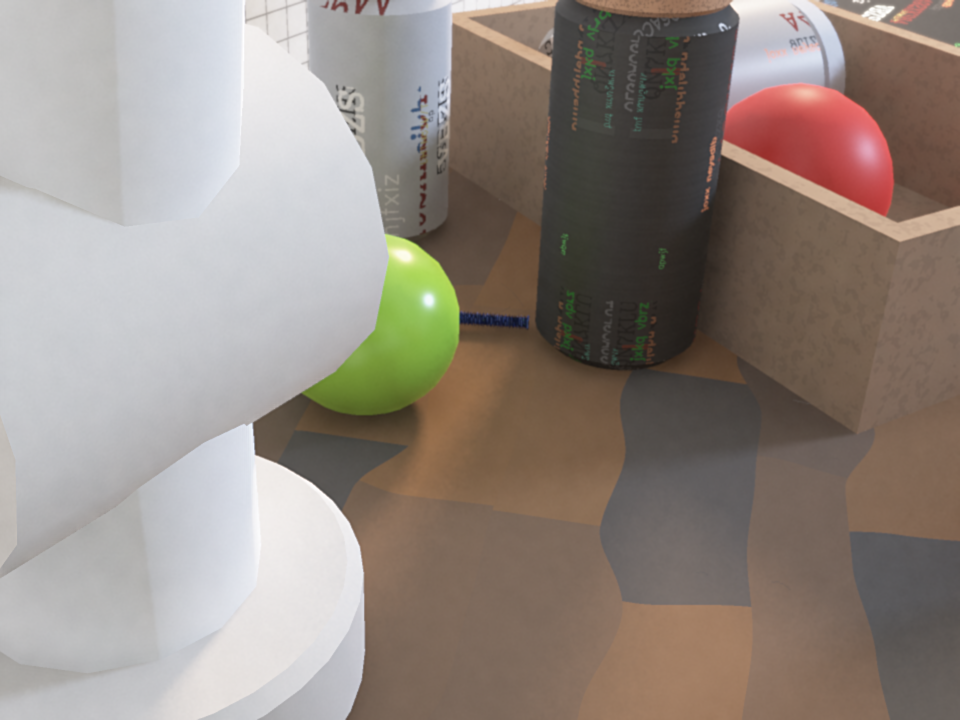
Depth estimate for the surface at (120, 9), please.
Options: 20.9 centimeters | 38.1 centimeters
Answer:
20.9 centimeters
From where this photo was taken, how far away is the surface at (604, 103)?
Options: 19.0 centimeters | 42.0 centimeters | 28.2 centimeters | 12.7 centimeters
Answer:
42.0 centimeters
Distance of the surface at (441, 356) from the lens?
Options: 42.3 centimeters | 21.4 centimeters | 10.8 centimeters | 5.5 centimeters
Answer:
42.3 centimeters
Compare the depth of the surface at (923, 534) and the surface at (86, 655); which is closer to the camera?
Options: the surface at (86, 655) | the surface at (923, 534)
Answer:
the surface at (86, 655)
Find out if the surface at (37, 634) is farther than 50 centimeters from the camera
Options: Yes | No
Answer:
No
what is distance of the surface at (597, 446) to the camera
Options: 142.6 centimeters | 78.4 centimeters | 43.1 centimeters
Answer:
43.1 centimeters
